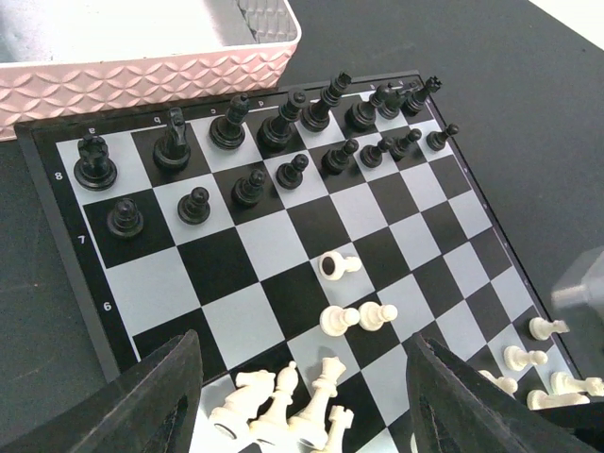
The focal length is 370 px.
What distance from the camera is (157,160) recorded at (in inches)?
7.32

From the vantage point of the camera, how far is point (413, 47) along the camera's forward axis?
0.340m

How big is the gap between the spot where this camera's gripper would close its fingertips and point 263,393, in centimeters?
8.2

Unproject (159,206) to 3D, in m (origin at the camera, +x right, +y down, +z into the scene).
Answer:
(-0.070, -0.011, 0.180)

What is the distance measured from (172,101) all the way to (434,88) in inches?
7.15

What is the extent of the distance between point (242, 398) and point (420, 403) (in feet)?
0.317

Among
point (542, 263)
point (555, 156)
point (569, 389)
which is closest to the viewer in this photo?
point (569, 389)

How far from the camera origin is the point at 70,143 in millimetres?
172

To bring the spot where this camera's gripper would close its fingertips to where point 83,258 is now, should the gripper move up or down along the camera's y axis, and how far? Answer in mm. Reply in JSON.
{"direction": "up", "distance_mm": 21}

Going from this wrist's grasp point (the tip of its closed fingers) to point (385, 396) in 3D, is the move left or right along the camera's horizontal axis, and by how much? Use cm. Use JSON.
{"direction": "right", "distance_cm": 4.3}

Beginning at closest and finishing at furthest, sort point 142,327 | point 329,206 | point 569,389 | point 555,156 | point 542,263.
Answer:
point 142,327, point 329,206, point 569,389, point 542,263, point 555,156

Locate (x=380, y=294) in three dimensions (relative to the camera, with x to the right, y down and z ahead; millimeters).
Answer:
(45, 38, 217)

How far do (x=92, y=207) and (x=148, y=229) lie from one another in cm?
2.6

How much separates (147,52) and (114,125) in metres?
0.064

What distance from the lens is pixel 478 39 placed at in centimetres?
39.9

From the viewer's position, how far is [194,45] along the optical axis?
0.233 metres

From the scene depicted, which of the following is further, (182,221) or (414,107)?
(414,107)

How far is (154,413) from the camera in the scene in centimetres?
6.8

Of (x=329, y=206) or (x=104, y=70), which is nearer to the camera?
(x=104, y=70)

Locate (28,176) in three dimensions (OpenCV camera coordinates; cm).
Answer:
(-12.9, -2.5, 17.2)

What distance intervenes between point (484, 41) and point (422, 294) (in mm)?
328

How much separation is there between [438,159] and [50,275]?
0.255m

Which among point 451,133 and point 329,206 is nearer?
point 329,206

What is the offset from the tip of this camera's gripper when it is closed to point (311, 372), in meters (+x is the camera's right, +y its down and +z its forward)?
(0.004, 0.039, 0.089)

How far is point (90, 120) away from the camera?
7.06 inches

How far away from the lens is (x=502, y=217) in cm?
31.4

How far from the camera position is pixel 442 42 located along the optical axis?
365 millimetres
